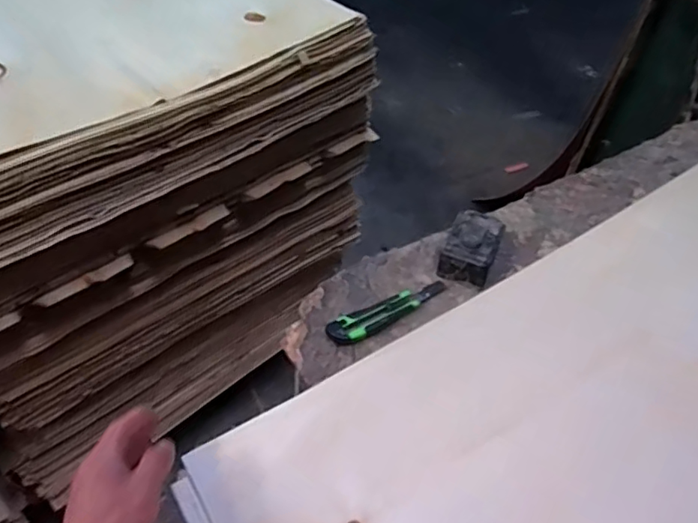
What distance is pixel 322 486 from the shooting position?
0.520 m

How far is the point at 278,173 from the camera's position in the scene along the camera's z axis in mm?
1065

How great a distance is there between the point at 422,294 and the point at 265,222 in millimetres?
437

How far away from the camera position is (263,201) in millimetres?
1082

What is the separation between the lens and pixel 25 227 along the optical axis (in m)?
0.767

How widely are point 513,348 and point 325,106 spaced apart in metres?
0.608

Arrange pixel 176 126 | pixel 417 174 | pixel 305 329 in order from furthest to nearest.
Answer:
pixel 417 174, pixel 176 126, pixel 305 329

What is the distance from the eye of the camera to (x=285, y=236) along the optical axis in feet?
3.948

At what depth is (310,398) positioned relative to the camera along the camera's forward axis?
0.579m

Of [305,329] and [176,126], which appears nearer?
[305,329]

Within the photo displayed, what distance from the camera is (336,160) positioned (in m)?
1.171

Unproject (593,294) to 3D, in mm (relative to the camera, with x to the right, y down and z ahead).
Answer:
(311, 42, 702)

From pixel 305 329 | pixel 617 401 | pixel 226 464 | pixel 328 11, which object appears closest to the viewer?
pixel 226 464

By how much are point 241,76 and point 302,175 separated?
264mm

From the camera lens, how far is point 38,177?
29.60 inches

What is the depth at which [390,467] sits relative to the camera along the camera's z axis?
1.739 ft

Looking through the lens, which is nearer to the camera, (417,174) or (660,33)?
(660,33)

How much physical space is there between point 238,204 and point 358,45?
1.194 ft

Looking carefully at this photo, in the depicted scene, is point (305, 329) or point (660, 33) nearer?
point (305, 329)

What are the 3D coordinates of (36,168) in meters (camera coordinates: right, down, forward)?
(-0.415, -0.124, 0.744)

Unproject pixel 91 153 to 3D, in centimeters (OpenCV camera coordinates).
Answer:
(-36.3, -15.3, 78.8)

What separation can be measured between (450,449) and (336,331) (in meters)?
0.260

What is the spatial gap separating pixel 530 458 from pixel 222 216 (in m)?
0.688
